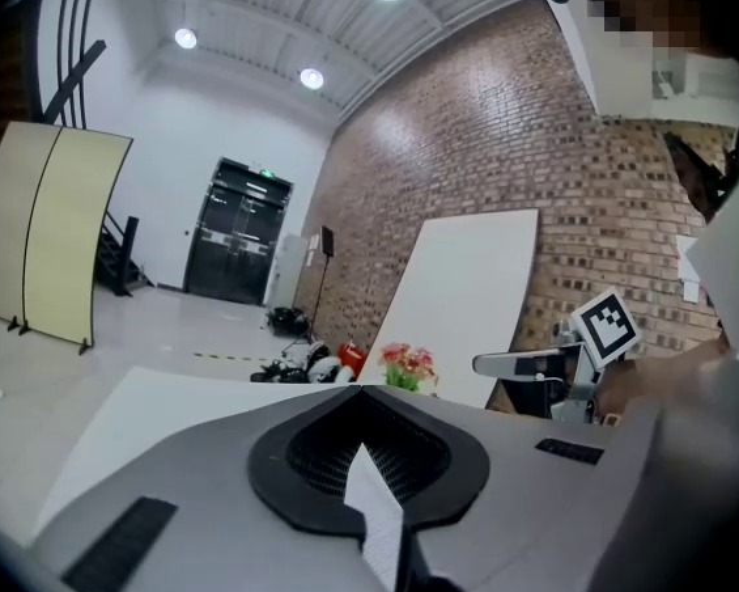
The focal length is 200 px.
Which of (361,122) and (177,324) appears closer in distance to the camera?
(177,324)

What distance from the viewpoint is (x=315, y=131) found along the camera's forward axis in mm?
4435

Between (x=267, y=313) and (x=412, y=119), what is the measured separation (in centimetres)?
387.5

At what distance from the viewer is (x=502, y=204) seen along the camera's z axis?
1.15 metres

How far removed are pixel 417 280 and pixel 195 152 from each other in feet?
18.11

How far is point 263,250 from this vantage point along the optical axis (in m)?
4.50

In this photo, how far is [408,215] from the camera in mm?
1870

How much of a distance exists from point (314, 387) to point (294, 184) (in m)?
5.40

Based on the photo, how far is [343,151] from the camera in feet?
12.26

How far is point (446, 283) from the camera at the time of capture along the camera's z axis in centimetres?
124.8

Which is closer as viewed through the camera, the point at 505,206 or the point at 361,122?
the point at 505,206

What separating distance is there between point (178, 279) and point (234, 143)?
11.458 ft

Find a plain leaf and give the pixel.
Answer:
(377,512)

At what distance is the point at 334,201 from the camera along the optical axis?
11.404 feet

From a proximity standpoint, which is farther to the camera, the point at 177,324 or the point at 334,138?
the point at 334,138

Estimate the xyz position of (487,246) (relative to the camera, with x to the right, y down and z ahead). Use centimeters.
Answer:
(73.1, -29.9, 111.7)

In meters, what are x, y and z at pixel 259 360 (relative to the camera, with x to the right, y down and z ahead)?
(-1.241, 0.749, 2.015)

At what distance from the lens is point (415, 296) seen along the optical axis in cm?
140.0
